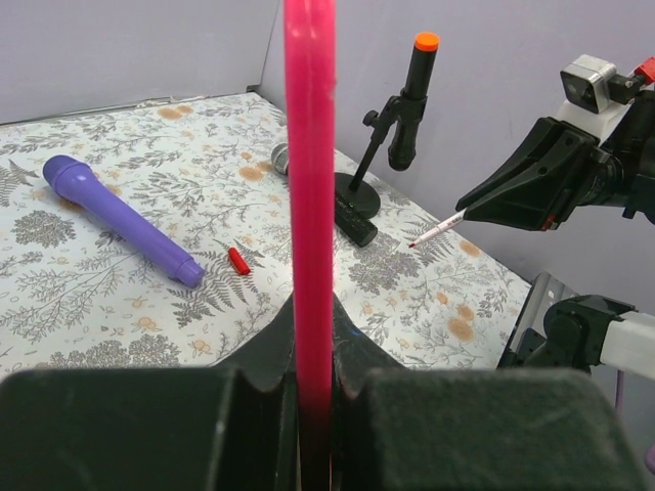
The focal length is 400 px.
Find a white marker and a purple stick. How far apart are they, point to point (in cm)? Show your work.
White marker: at (457, 217), depth ≈ 41.2 cm
Purple stick: at (72, 178), depth ≈ 45.9 cm
Offset across the image ≈ 43.1 cm
Depth offset = 45.9 − 41.2 = 4.7 cm
Total distance = √(offset across the image² + depth offset²) = √(43.1² + 4.7²) = 43.4 cm
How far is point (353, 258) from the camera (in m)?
0.593
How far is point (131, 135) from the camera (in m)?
0.628
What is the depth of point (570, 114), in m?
0.389
